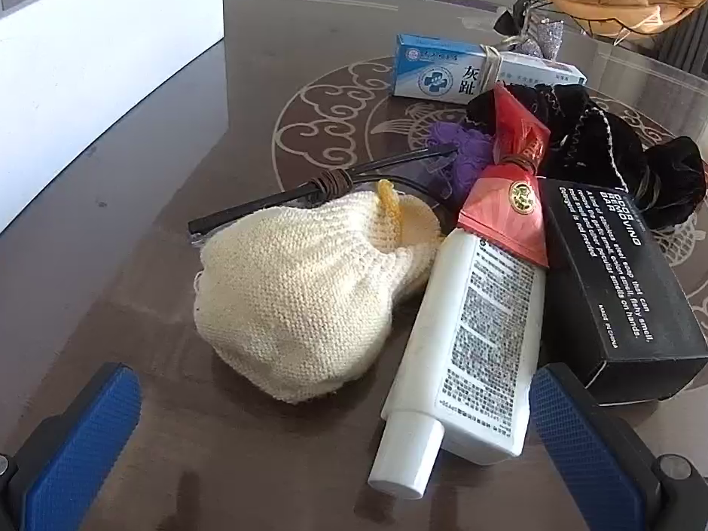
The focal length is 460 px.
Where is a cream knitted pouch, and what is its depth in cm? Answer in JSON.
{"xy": [298, 300], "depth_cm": 13.2}
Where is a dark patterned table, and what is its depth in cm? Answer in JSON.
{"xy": [117, 193], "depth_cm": 22.2}
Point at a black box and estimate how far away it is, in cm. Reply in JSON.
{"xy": [614, 283], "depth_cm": 14.9}
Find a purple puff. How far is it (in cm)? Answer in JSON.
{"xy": [457, 157], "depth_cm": 23.0}
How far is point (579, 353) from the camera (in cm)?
14.0
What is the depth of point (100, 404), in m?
0.084
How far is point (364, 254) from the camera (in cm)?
15.0
